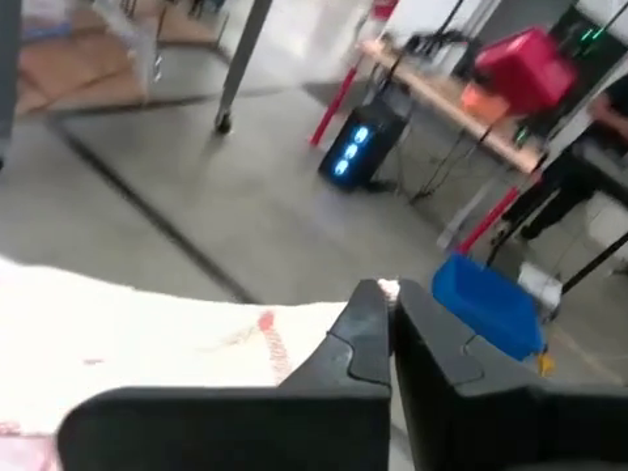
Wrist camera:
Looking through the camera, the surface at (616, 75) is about 276.3 cm away.
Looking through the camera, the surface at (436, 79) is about 274.6 cm away.
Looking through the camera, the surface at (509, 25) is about 299.3 cm away.
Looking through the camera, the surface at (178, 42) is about 209.3 cm away.
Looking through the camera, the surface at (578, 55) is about 273.1 cm away.
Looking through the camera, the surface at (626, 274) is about 391.2 cm away.
